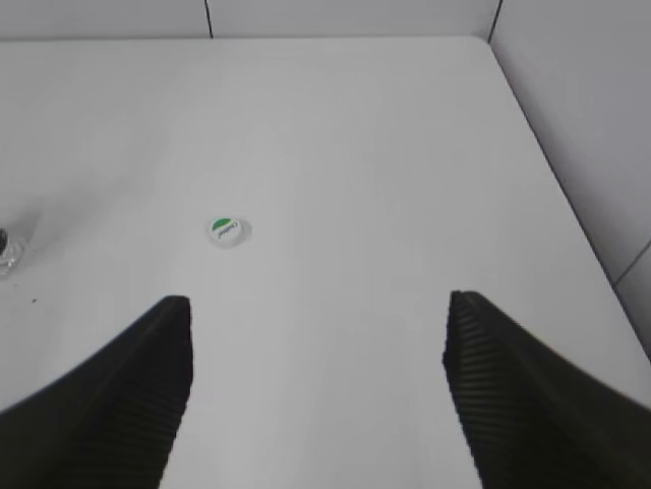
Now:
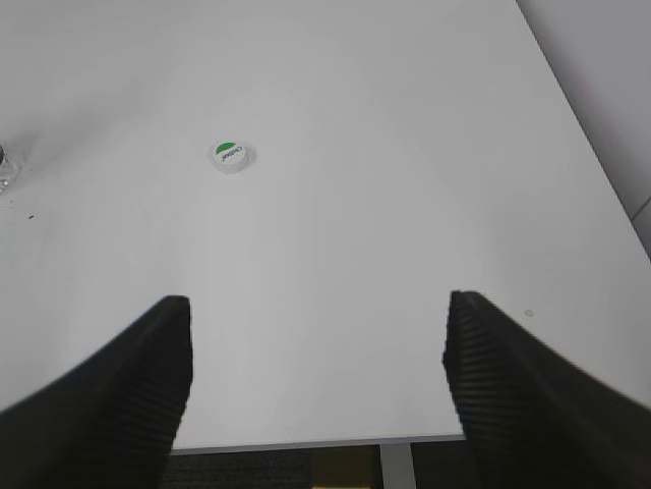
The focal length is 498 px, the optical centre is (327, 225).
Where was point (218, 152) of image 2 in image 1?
[214, 228]
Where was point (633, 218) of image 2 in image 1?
[615, 283]
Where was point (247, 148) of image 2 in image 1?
[243, 222]
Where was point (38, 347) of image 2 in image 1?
hidden
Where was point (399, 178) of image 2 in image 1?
[389, 250]
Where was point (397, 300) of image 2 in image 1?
[389, 377]
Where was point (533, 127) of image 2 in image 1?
[516, 195]
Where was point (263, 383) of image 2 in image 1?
[260, 470]
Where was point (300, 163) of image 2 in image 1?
[294, 237]
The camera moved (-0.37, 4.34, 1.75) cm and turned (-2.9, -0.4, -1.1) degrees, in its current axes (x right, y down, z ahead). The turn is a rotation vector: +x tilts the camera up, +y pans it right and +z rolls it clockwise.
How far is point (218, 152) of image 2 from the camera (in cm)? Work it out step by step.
Same point in image 1: (214, 228)
Lens distortion: small
Corrected for the turn = (214, 228) rotated by (2.9, 0.4, 1.1) degrees = (218, 201)
Parallax in y = 201 - 152 = 49 px
Pixels from centre = 201 - 225 = -24 px
Depth = (focal length * move down - pixels from centre * move ahead) / parallax = (498 * 4.34 - (-24) * 1.75) / 49 = (2161.32 - (-42)) / 49 = 2203.32 / 49 = 45.0 cm
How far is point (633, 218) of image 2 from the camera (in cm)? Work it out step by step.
Same point in image 1: (615, 283)
Lens distortion: small
Corrected for the turn = (615, 283) rotated by (2.9, 0.4, 1.1) degrees = (617, 263)
Parallax in y = 263 - 218 = 45 px
Pixels from centre = 263 - 225 = 38 px
Depth = (focal length * move down - pixels from centre * move ahead) / parallax = (498 * 4.34 - 38 * 1.75) / 45 = (2161.32 - 66.5) / 45 = 2094.82 / 45 = 46.6 cm
